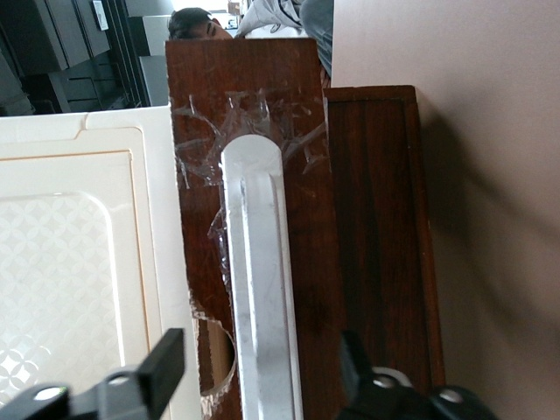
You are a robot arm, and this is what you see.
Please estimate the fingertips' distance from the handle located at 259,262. approx. 4.1 centimeters
